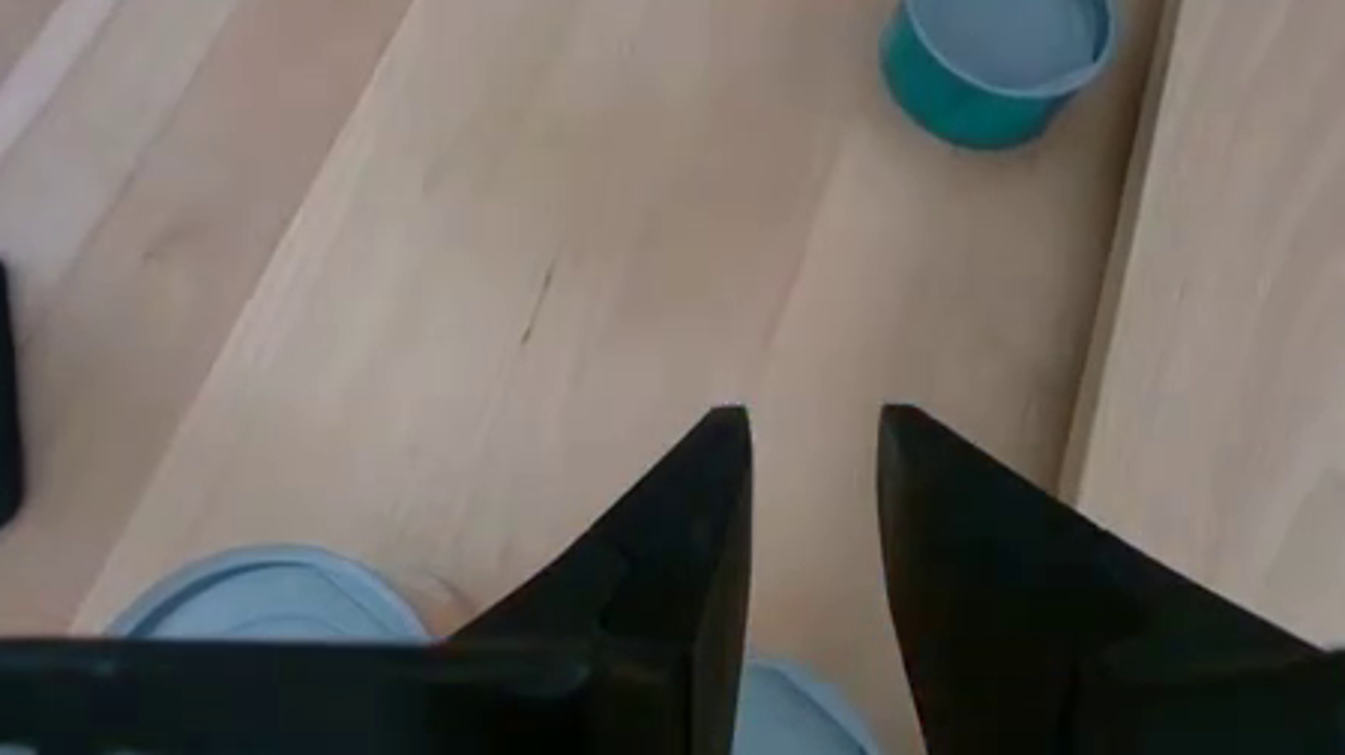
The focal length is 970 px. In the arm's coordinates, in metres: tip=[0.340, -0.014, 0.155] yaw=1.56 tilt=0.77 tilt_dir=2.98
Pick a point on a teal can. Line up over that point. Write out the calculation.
Teal can: at (999, 37)
Spot straight below the gripper: (671, 587)
Error right in the picture: about 0.089 m
Error up in the picture: about 0.152 m
Picture right, in the arm's axes = (cos(yaw), sin(yaw)) = (cos(1.56), sin(1.56)) = (0.011, 1.000)
Picture up, in the arm's axes = (-sin(yaw), cos(yaw)) = (-1.000, 0.011)
Move = error right * picture right + error up * picture up = 0.089 * (0.011, 1.000) + 0.152 * (-1.000, 0.011) = (-0.151, 0.091) m
Target = tip + move = (0.340, -0.014) + (-0.151, 0.091) = (0.189, 0.077) m
Distance to move = sqrt((-0.151)^2 + 0.091^2) = 0.176 m
Lined up to begin with (within 0.02 m)? 0.176 >= 0.02, so no
